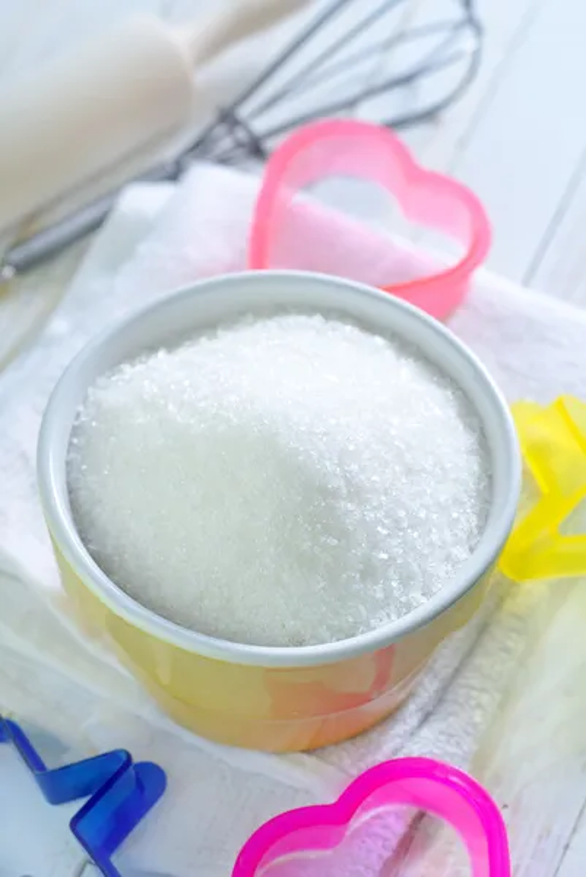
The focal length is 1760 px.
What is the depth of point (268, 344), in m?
0.423
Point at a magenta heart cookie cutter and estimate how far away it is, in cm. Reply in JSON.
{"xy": [379, 794], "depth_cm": 40.5}
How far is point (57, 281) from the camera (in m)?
0.542
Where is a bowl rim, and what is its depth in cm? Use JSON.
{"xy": [217, 643], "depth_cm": 36.9}
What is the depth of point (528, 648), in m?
0.440
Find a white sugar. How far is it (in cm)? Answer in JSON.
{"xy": [279, 481], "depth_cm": 38.7}
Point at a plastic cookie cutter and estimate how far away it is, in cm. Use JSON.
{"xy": [386, 173], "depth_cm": 52.0}
